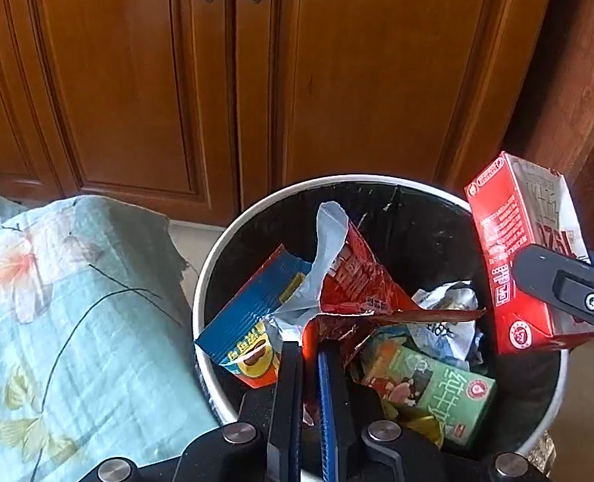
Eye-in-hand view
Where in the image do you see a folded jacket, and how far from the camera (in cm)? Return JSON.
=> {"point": null, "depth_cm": null}
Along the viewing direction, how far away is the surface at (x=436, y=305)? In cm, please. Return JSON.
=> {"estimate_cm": 25.5}
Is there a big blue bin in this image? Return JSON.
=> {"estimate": false}
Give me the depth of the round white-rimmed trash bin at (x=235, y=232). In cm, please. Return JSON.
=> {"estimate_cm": 23.0}
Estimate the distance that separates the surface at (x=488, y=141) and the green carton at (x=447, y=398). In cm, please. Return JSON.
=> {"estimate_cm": 52.5}
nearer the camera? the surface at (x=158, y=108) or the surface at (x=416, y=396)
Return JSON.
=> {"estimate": "surface at (x=416, y=396)"}
